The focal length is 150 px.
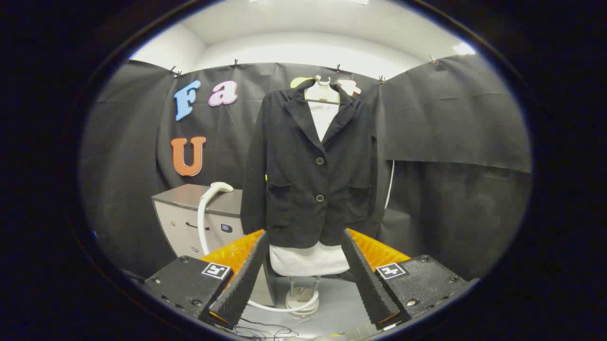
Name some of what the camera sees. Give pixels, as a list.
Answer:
- ceiling (310, 16)

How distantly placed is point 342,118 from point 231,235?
1.962 feet

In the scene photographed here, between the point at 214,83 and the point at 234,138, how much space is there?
0.530 meters

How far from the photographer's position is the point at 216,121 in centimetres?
79.5

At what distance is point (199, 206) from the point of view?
0.406 meters

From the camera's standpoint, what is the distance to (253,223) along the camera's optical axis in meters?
0.445

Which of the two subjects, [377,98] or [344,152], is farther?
[377,98]

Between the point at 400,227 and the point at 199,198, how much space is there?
119.5cm

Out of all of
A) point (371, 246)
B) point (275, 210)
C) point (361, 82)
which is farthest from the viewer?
point (361, 82)

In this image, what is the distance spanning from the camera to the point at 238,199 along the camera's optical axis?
1.924ft

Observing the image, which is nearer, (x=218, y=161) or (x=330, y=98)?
(x=330, y=98)

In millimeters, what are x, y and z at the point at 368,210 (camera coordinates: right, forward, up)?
(217, 500, -153)

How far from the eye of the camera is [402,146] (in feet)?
2.695

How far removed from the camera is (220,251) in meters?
0.090

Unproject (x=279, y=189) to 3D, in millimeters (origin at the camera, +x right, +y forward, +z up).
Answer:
(-85, 445, -56)

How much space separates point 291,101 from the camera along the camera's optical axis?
44.9cm

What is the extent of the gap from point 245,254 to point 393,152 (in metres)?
1.064

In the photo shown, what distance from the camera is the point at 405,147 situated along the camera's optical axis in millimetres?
799
